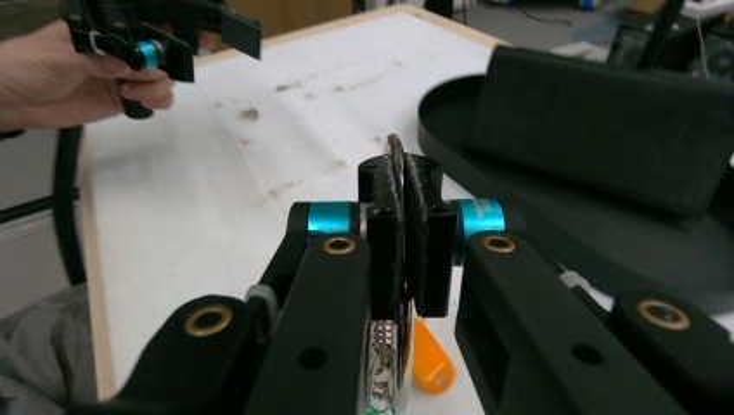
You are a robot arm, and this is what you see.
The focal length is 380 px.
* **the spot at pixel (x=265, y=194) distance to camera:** 329 mm.
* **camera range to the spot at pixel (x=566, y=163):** 308 mm.
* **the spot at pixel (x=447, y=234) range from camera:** 86 mm.
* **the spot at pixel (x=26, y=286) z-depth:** 1081 mm.
